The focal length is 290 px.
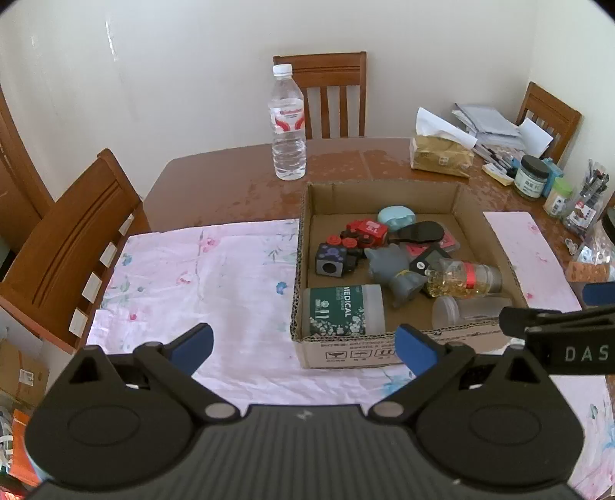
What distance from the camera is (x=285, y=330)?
326mm

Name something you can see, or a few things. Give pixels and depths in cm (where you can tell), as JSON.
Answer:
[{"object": "cardboard box", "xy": [346, 352], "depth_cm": 25.4}, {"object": "clear jar", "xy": [466, 309]}]

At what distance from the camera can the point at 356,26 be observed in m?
0.864

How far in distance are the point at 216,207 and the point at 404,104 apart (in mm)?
1088

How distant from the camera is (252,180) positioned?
54.1 centimetres

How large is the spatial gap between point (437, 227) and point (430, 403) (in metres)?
0.351

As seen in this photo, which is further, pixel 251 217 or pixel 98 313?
pixel 251 217

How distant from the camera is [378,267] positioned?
1.008 feet

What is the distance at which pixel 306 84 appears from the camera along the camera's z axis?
1016 mm

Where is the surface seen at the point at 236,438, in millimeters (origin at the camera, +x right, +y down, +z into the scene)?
(-14, 37, 49)

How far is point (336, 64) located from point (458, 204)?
0.903 metres

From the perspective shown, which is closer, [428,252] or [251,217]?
[428,252]

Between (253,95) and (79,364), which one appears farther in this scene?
(253,95)

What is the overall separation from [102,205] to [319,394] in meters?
0.529

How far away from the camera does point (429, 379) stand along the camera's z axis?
0.071 metres

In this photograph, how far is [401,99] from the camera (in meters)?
1.114

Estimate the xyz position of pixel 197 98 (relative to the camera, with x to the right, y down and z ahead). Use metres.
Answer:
(-0.476, -0.717, 1.070)

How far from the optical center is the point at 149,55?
876 mm
